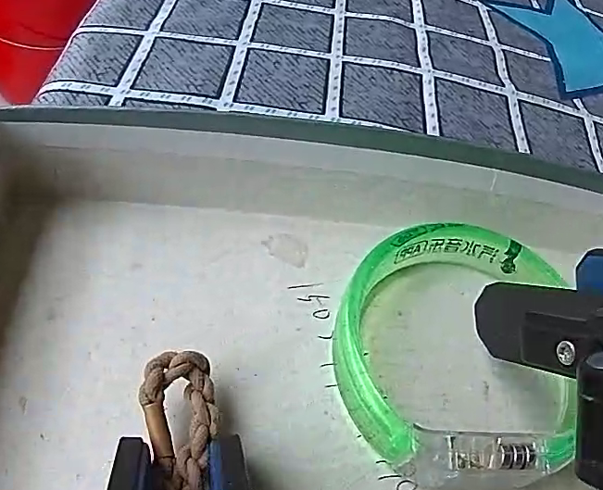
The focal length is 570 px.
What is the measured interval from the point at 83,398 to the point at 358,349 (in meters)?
0.068

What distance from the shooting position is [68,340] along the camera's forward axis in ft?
0.453

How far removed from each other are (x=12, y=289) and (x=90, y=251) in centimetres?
2.5

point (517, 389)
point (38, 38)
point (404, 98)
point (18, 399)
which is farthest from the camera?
point (38, 38)

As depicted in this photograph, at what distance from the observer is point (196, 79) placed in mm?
213

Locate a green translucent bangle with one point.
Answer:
(371, 342)

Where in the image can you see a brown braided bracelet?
[181, 387]

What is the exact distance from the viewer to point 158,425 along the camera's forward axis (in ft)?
0.389

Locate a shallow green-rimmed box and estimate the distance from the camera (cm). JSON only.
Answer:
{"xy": [269, 136], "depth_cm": 15.5}

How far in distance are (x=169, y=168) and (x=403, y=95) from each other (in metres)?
0.108

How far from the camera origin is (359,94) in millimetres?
221

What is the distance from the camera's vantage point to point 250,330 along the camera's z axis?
0.482 feet

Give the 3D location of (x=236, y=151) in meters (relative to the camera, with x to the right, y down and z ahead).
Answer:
(-0.018, -0.026, 0.158)

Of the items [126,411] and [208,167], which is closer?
[126,411]

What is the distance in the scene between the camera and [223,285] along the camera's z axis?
0.154 meters

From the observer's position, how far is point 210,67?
0.220 meters

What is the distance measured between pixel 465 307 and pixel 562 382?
37 millimetres

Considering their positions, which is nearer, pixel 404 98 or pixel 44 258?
pixel 44 258

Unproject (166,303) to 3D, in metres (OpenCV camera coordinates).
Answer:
(-0.036, 0.015, 0.148)

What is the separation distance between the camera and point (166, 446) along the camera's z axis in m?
0.116
